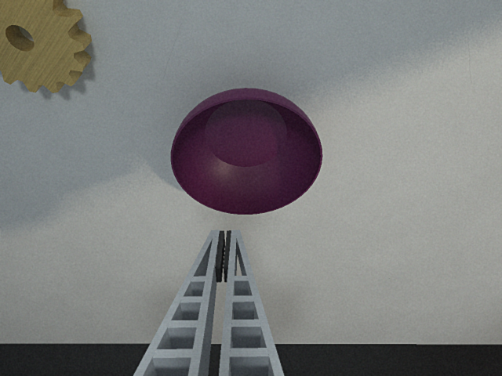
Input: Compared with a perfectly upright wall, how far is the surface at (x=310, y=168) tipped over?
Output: 12°
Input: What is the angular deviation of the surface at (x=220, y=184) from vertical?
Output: 34°
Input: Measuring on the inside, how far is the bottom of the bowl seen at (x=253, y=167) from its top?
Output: 0.029 m
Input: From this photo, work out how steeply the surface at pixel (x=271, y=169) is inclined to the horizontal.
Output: 42°
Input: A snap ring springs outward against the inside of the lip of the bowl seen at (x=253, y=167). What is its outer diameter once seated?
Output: 0.082 m
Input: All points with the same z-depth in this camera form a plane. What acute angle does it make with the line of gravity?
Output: 45°
